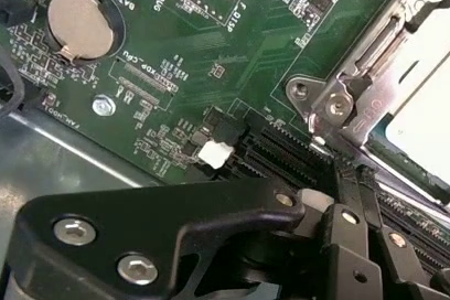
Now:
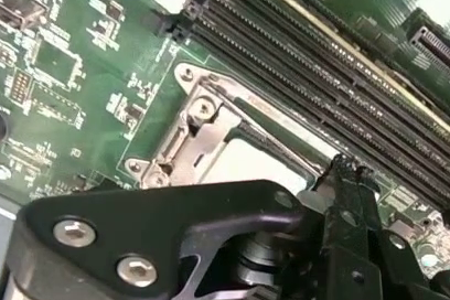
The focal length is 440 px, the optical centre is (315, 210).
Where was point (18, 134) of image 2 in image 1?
[138, 43]
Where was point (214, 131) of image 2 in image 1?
[445, 23]
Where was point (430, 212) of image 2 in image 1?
out of view
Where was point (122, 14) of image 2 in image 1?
out of view
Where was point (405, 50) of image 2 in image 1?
out of view
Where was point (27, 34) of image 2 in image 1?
out of view
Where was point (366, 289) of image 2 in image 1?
on the gripper
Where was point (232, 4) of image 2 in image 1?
out of view
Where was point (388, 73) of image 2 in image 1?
out of view
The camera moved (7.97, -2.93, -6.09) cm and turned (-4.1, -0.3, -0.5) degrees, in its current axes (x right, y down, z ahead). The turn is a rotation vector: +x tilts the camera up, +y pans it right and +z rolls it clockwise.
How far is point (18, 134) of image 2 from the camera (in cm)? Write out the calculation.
Match in image 1: (138, 43)
Lens distortion: too large to triangulate
Estimated depth ~ 19.7 cm
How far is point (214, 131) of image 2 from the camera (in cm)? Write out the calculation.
Match in image 1: (445, 23)
Lens distortion: small
Corrected for the turn = (445, 23) rotated by (4.1, 0.3, 0.5) degrees = (454, -15)
Disparity in x = 454 - 214 = 240 px
Pixels from centre = 454 - 315 = 139 px
Depth = (focal length * move right - pixels from centre * move ahead) / disparity = (440 * 7.97 - 139 * (-6.09)) / 240 = (3506.8 - (-846.51)) / 240 = 4353.31 / 240 = 18.1 cm
